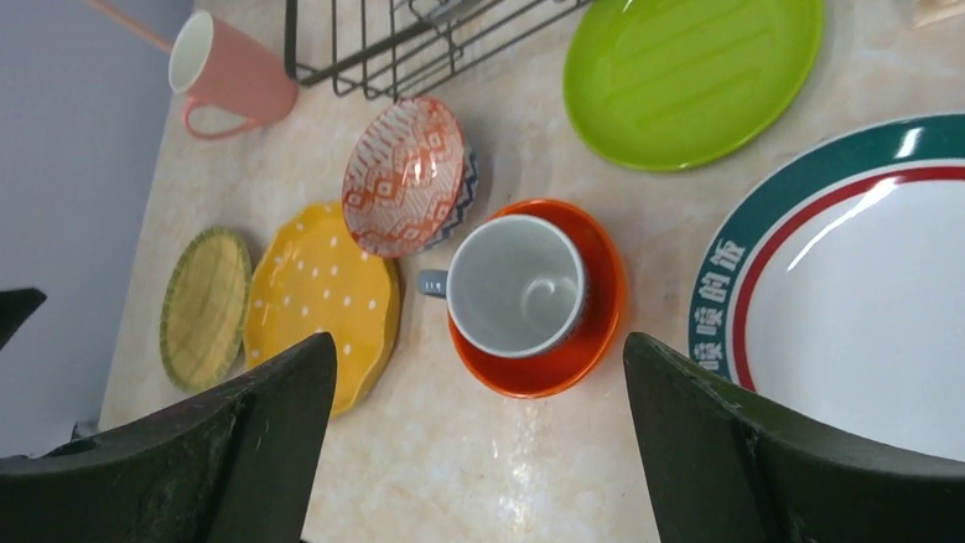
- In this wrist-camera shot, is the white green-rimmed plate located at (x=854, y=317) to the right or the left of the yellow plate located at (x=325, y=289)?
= right
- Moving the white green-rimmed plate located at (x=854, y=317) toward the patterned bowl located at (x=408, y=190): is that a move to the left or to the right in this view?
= left
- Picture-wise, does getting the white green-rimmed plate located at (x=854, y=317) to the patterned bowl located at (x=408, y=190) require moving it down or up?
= up
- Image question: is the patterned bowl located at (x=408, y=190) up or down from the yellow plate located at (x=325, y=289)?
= up
